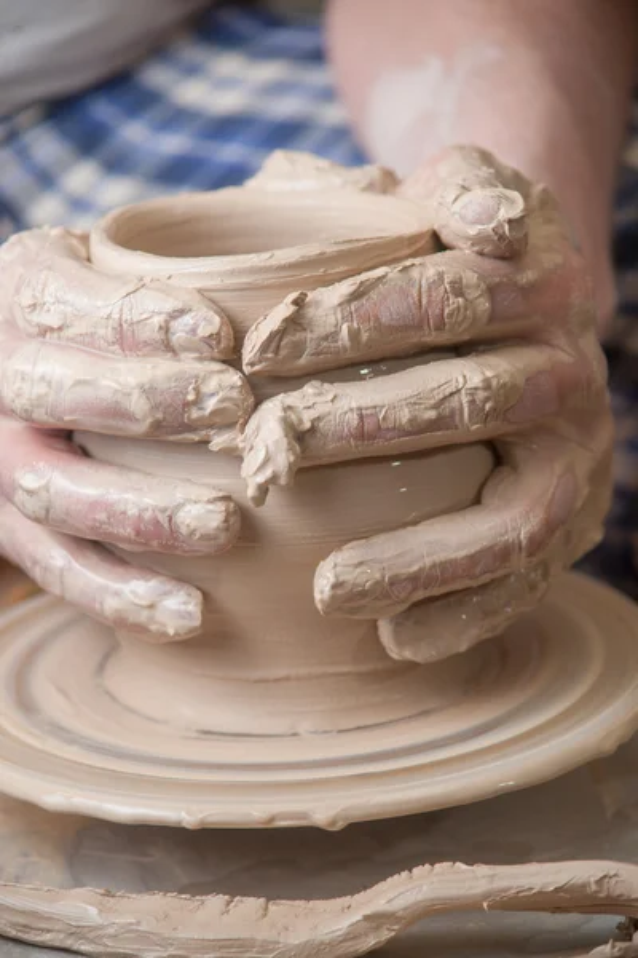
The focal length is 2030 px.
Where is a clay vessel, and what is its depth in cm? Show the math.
Pixel: (300, 522)
Endpoints: (257, 182), (291, 728)
Size in pixels = sqrt((291 - 257)^2 + (728 - 182)^2) = 547 px
Real size: about 16.0 cm
Depth = focal length * real size / size in pixels = 2030 * 16.0 / 547 = 59.4 cm
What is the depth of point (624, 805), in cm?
58.6
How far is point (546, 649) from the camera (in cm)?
64.3
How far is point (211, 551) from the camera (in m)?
0.57
